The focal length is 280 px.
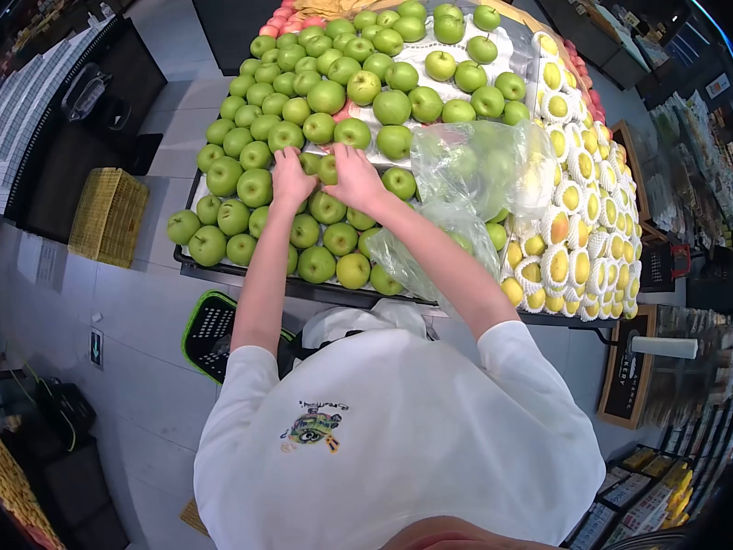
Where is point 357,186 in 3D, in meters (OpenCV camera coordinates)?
(-0.015, -0.146, 0.449)

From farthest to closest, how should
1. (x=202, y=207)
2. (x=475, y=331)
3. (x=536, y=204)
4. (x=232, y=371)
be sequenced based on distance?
1. (x=202, y=207)
2. (x=536, y=204)
3. (x=475, y=331)
4. (x=232, y=371)

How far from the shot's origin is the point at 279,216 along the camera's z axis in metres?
0.46

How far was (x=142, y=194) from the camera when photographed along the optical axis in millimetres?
1368

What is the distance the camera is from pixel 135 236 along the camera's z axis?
1.36 meters

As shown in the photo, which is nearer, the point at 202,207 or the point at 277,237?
the point at 277,237

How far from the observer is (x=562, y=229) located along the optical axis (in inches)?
21.76

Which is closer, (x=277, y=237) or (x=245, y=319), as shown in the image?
(x=245, y=319)

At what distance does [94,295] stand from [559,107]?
251.5 cm

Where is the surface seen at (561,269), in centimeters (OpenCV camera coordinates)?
(45.9, -0.5, 54.8)

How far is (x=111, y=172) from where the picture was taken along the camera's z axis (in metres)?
1.10

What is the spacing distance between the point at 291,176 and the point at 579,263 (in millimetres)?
686

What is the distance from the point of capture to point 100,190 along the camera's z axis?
1.08 metres

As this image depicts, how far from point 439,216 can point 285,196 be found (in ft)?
0.93

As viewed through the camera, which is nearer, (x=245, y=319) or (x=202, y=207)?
(x=245, y=319)

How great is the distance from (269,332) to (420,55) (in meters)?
0.70

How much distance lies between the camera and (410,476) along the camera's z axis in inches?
7.98

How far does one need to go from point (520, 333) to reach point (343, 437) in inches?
9.68

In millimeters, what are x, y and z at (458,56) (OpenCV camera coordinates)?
(234, -525, 507)

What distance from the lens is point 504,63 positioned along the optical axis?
20.38 inches

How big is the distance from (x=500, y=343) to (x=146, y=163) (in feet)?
7.29

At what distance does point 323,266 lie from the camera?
1.865ft

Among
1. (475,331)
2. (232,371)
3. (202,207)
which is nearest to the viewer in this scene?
(232,371)
